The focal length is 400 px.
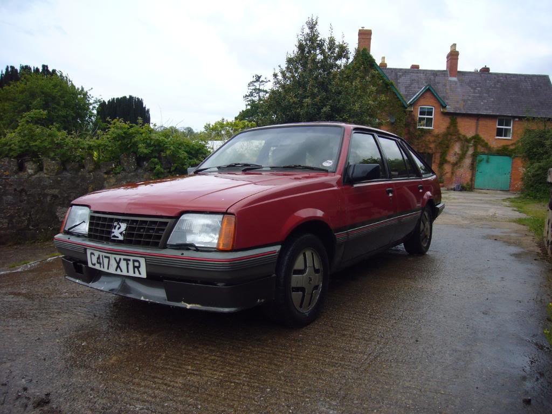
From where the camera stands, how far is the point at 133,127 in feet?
21.6

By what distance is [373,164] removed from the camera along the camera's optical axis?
11.1 feet

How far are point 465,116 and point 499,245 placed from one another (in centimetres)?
2288

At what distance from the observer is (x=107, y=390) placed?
2070 mm

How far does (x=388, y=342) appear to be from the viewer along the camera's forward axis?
271 centimetres

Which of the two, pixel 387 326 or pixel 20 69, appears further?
pixel 20 69

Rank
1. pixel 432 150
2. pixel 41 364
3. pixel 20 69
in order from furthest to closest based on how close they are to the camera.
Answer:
pixel 20 69, pixel 432 150, pixel 41 364

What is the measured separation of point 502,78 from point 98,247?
31498mm

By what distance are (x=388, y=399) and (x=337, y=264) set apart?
52.4 inches

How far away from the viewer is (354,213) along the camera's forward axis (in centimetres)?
339

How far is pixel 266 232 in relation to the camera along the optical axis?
2467 mm

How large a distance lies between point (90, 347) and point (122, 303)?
2.63 feet

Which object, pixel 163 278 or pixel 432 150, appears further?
pixel 432 150

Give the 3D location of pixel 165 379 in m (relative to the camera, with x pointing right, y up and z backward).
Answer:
(-0.60, -0.95, -2.19)

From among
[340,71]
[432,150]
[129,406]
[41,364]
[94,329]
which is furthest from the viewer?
[432,150]

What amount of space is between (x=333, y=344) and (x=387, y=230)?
1.71 metres

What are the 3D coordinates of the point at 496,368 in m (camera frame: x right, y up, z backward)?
(1.31, -0.96, -2.38)

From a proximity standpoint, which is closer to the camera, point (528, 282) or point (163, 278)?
point (163, 278)

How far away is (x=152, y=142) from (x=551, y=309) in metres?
5.82

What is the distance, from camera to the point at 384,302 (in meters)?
3.50

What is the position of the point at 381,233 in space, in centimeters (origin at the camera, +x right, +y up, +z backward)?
(104, -26, -392)

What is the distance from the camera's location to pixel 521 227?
8156mm

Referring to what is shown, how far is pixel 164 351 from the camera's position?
2.50 meters
